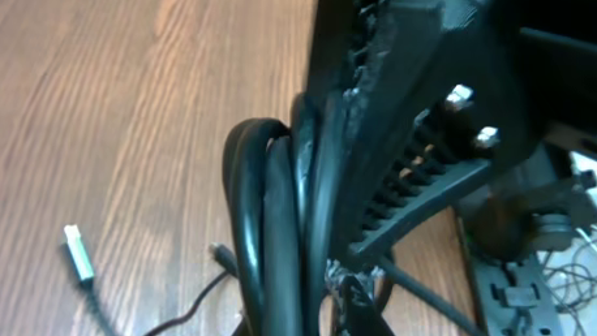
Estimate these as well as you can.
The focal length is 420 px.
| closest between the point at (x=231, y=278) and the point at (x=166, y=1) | point at (x=231, y=278) |
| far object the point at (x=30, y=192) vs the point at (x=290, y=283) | point at (x=30, y=192) |
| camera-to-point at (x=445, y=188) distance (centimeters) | 12.0 |
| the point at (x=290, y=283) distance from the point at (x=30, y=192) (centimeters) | 46.2 |
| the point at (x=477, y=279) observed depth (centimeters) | 39.4 |
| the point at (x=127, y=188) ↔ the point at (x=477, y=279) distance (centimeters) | 36.3 |
